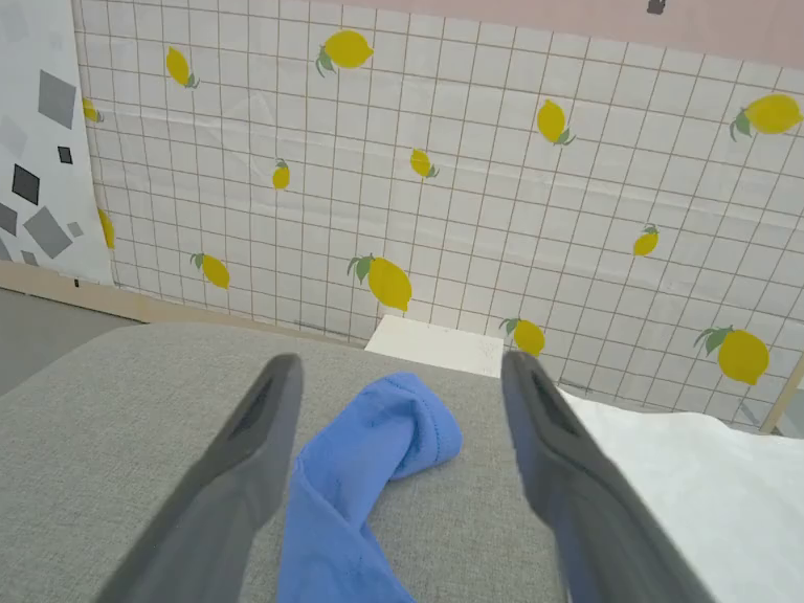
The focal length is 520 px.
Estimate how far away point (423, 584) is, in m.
0.227
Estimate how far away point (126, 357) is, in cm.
39.2
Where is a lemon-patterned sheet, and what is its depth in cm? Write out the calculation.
Pixel: (596, 198)
Edge pixels: (452, 326), (506, 27)
Apparent size = sqrt((506 - 452)^2 + (326 - 27)^2) = 304 px
True size: about 46.9 cm
Depth = focal length * true size / apparent size = 520 * 46.9 / 304 = 80.2 cm
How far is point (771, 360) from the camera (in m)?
0.818
